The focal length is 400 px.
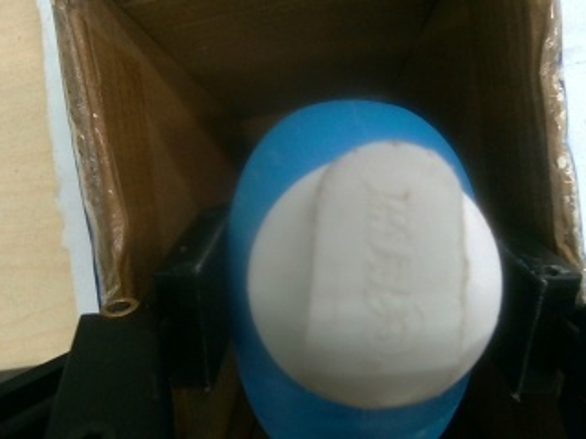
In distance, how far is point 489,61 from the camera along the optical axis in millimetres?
98

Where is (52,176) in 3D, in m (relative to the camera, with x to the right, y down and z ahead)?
(-0.164, -0.029, 0.276)

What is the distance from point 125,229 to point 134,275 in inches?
0.64

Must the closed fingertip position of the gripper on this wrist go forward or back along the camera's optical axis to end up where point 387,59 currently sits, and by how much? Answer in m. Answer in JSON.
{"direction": "forward", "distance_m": 0.055}

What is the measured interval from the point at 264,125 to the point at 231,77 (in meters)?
0.071

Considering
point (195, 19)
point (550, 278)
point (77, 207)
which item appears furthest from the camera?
point (77, 207)

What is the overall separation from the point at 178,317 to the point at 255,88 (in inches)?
5.41

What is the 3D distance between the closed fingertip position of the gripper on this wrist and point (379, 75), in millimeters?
109

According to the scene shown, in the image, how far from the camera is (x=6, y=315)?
0.280 meters

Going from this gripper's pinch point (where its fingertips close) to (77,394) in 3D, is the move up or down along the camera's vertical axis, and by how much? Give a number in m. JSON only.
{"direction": "down", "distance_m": 0.016}

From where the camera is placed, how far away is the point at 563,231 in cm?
6.7

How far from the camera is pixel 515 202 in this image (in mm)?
79

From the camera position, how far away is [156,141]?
11.6 centimetres

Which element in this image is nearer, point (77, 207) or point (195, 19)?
point (195, 19)

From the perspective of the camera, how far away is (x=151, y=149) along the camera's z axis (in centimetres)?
11.2

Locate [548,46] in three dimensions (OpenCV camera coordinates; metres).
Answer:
(0.051, -0.035, 0.077)

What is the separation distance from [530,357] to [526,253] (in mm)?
19

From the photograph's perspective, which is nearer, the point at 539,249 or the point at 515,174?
the point at 539,249

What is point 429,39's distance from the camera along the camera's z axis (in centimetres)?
13.7

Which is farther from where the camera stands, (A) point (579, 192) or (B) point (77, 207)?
(B) point (77, 207)

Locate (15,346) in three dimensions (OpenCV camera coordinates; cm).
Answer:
(-19.1, 8.8, 27.9)

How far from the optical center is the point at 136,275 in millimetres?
78

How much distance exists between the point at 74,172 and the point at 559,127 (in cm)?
27.0

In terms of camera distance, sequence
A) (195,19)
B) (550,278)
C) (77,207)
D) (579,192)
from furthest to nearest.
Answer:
(77,207)
(579,192)
(195,19)
(550,278)

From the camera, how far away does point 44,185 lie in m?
0.277

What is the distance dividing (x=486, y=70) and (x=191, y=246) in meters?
0.085

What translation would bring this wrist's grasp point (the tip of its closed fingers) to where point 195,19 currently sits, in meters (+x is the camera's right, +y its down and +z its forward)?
(-0.042, -0.065, 0.002)
